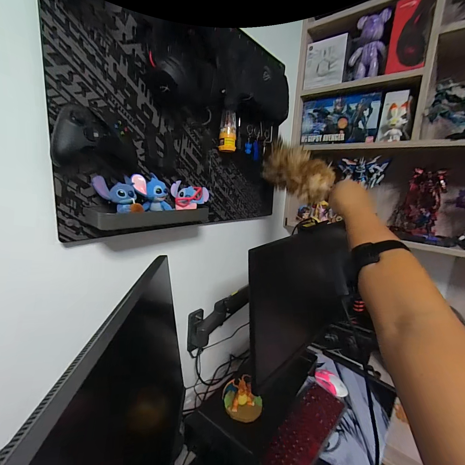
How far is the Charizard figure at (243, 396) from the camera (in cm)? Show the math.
Endpoints: (244, 374), (244, 423)
Real size ≈ 14.0 cm
Apparent size = 423 - 374 = 49 px
Focal length ≈ 250 px
Depth = focal length * real size / apparent size = 250 * 14.0 / 49 = 71.4 cm
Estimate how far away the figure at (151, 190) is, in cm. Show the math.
Endpoints: (131, 176), (172, 209)
Real size ≈ 11.2 cm
Apparent size = sqrt((172 - 131)^2 + (209 - 176)^2) = 53 px
Depth = focal length * real size / apparent size = 250 * 11.2 / 53 = 52.8 cm
